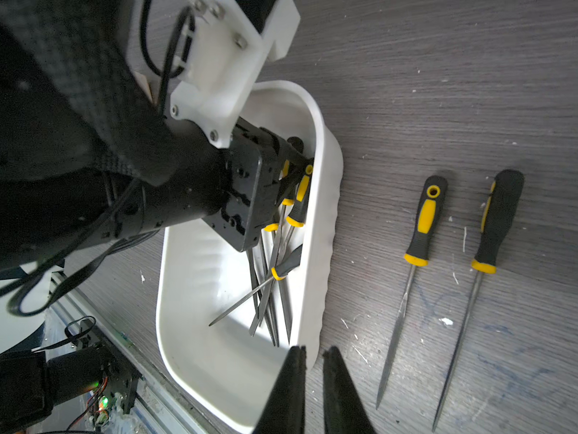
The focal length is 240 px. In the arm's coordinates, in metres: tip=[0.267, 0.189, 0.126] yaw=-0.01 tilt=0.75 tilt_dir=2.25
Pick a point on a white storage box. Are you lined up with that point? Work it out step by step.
White storage box: pixel (226, 365)
Where the gripper would land if it went straight down: (394, 299)
Gap right in the image ≈ -0.155 m
Gap up in the image ≈ -0.072 m
Image right, in the arm's axes = (cos(yaw), sin(yaw)) = (cos(-0.01), sin(-0.01)) = (1.000, -0.010)
Image up, in the arm's axes = (-sin(yaw), cos(yaw)) = (0.010, 1.000)
Move = gap right × image right + gap up × image up = -0.155 × (1.000, -0.010) + (-0.072) × (0.010, 1.000) = (-0.156, -0.070) m
New position = tip + move = (0.267, 0.189) + (-0.156, -0.070) = (0.111, 0.119) m
Length of the move = √((-0.156)² + (-0.070)²) = 0.171 m
Lined up (within 0.02 m)? 0.171 ≥ 0.02, so no
